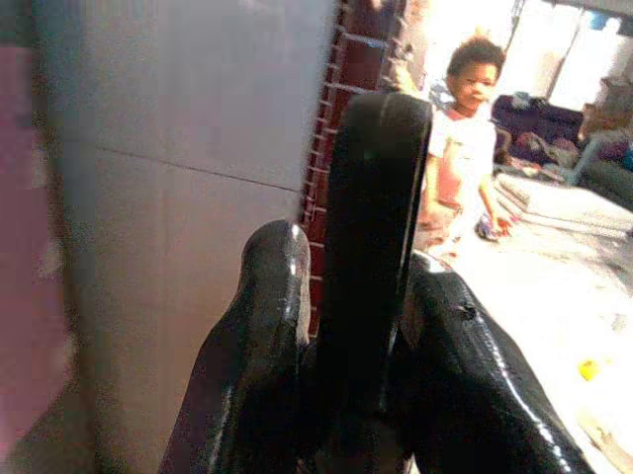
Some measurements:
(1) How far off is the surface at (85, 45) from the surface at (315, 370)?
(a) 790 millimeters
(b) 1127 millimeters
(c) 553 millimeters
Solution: c
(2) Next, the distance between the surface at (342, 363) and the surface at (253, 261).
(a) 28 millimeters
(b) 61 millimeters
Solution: a
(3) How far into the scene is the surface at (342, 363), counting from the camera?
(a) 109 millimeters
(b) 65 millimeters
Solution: b
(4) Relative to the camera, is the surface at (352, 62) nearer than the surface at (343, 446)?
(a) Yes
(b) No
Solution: b
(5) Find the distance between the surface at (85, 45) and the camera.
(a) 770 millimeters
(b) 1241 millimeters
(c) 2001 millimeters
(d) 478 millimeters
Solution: d
